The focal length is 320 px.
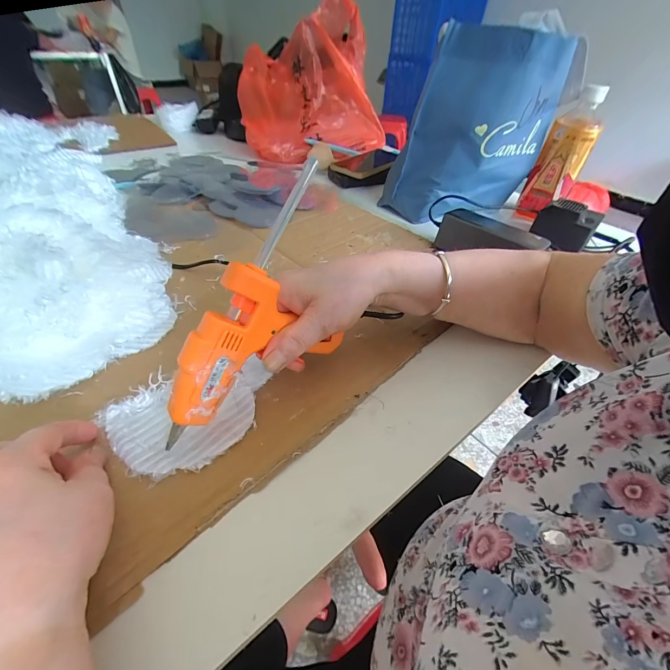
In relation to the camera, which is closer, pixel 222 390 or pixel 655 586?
pixel 655 586

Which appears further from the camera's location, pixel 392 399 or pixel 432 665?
pixel 392 399

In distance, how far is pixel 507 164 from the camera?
1.594 feet

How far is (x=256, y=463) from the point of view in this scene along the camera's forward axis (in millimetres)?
231

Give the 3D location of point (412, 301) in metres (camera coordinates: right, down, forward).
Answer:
(0.069, -0.030, 0.287)

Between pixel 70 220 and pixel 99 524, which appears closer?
pixel 99 524

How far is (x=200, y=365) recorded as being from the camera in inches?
7.89

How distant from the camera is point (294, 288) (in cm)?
23.2

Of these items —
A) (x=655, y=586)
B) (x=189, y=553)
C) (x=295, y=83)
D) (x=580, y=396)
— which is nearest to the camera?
(x=655, y=586)

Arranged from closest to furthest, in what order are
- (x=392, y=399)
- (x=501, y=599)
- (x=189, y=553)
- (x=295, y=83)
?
1. (x=501, y=599)
2. (x=189, y=553)
3. (x=392, y=399)
4. (x=295, y=83)

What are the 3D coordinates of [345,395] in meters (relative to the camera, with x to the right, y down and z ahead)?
(0.009, 0.052, 0.276)

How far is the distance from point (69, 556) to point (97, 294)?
8.42 inches

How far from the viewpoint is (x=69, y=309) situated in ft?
0.868

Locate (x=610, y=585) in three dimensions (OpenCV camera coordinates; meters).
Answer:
(0.120, 0.109, 0.140)

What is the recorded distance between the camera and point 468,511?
220 millimetres

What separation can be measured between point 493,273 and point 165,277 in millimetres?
320

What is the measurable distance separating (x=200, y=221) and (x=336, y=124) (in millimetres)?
472

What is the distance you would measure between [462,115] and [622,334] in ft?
1.206

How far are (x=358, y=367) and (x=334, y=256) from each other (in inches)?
7.56

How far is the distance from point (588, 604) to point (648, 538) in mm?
46

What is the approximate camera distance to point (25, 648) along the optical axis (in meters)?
0.120

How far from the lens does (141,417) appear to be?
24.4 centimetres

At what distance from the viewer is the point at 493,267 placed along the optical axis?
291mm
